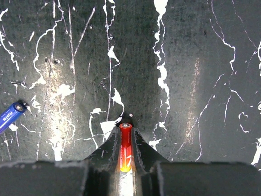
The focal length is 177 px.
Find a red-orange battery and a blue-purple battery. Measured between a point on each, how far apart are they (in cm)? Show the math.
Red-orange battery: at (125, 150), depth ≈ 14.4 cm
Blue-purple battery: at (3, 122), depth ≈ 13.4 cm
Offset in the image plane ≈ 9.7 cm
Depth offset = 14.4 - 13.4 = 1.0 cm
Distance = sqrt(offset in the image plane^2 + depth offset^2) = sqrt(9.7^2 + 1.0^2) = 9.8 cm
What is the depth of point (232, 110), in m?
0.15
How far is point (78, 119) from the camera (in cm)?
14.7
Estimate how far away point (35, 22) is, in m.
0.12
